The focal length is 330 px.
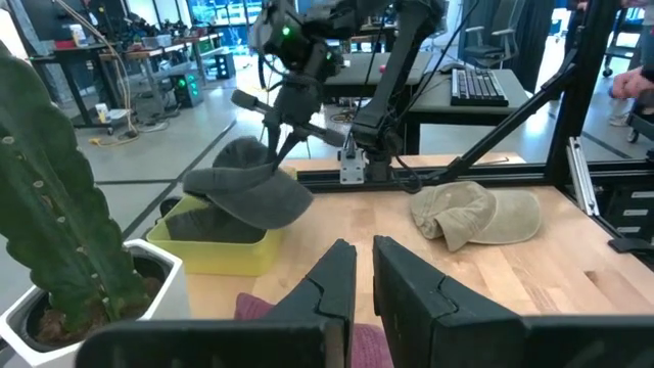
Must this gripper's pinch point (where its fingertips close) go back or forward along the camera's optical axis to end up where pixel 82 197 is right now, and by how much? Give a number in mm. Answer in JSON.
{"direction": "forward", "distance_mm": 140}

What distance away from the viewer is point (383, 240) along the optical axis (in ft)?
0.334

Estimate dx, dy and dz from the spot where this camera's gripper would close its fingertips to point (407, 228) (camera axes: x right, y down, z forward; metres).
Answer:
(0.127, 0.054, 0.478)

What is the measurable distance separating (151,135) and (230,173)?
12.509ft

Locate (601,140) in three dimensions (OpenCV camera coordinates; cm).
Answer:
(243.3, -41.8, 293.4)

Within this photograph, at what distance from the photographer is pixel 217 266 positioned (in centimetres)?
49.5

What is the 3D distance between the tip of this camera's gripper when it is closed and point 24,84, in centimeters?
24.6

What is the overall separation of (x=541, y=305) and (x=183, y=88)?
509.7cm

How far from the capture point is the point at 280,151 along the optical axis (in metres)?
0.511

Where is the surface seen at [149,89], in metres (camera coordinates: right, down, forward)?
(-2.386, -1.295, 4.353)

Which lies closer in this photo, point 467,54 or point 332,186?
point 332,186

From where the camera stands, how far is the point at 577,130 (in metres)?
0.626

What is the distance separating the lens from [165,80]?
4.621 metres

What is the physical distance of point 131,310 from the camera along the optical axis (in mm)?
297

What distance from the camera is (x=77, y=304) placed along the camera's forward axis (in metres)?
0.274

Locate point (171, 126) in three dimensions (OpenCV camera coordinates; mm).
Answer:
(-1934, -744, 4018)

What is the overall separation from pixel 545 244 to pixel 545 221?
0.073 metres

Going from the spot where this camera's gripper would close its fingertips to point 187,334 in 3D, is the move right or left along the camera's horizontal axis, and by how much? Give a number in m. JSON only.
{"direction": "left", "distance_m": 0.025}

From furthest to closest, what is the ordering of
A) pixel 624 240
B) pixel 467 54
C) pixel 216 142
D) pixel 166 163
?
pixel 467 54 → pixel 216 142 → pixel 166 163 → pixel 624 240

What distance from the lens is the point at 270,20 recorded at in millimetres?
434

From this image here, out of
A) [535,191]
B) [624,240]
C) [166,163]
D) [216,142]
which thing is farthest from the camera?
[216,142]

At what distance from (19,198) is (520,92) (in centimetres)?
121.2

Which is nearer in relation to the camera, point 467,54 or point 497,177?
point 497,177

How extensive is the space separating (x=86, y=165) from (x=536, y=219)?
616 millimetres

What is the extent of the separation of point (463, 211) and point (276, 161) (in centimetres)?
30.9

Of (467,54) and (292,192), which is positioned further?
(467,54)

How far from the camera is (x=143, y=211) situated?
230.6 centimetres
